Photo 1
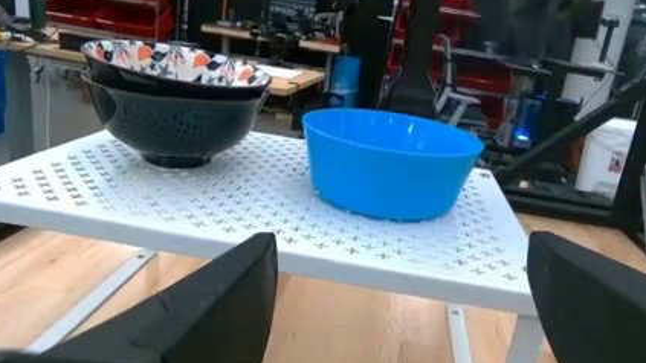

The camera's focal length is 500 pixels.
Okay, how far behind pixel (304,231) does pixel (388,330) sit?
~15.4 cm.
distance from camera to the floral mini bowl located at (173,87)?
~28.7 cm.
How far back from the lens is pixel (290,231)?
~26.5 cm.
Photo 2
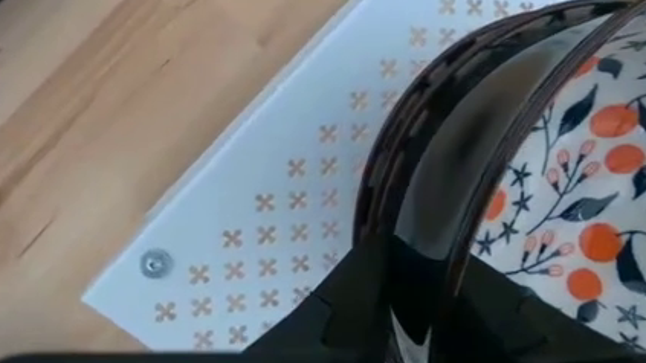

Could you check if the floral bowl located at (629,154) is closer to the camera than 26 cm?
Yes.
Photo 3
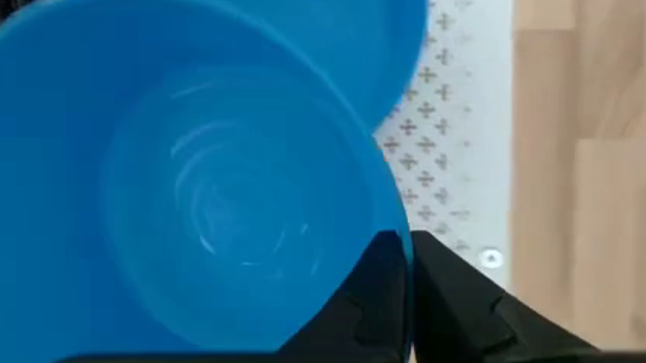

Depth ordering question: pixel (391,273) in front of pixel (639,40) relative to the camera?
Yes.
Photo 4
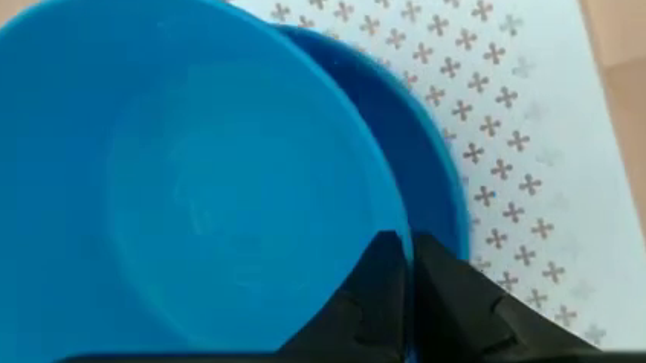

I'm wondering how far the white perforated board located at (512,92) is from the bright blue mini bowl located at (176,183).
~11.7 cm.
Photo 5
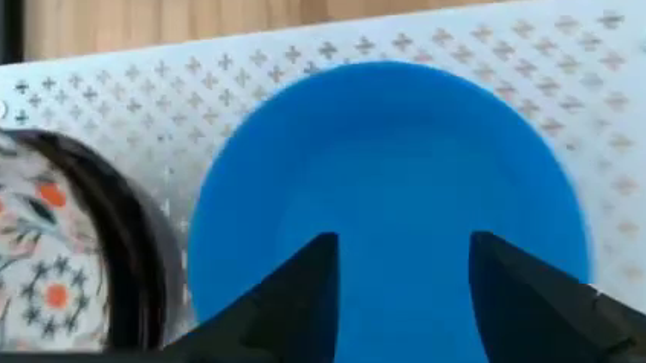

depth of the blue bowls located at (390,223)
~17.5 cm.
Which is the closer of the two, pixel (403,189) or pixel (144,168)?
Pixel (403,189).
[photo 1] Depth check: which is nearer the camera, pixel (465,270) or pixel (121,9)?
Pixel (465,270).
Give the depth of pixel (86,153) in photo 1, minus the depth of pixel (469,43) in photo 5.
14.4 cm.
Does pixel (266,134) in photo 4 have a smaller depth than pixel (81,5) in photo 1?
Yes.
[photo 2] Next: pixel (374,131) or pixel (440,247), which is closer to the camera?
Pixel (440,247).
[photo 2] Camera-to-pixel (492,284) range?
~7.6 cm.
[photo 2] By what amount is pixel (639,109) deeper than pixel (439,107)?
~3.9 cm.
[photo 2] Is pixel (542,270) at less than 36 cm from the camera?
Yes.
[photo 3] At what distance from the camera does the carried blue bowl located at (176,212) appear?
~15.3 cm.
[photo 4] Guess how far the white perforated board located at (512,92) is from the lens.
~17.1 cm.
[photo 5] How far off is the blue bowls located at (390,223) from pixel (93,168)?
~10.5 cm.
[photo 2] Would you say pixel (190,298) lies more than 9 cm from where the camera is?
Yes.
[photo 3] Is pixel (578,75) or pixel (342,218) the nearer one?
Pixel (342,218).
